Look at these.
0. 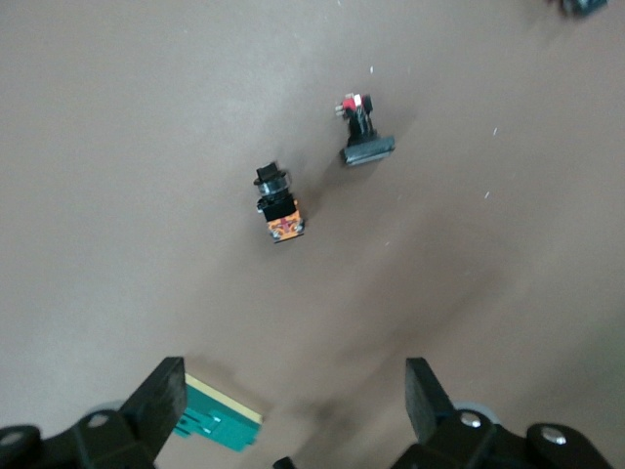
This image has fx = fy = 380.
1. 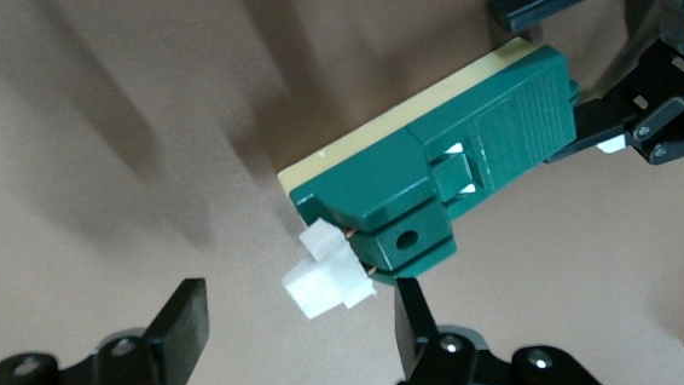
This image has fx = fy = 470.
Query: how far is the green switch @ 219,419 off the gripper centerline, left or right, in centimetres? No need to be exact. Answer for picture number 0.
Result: left 10
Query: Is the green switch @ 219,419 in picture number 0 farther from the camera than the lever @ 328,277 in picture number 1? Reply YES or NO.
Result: YES
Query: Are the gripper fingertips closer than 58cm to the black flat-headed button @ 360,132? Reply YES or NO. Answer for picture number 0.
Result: YES
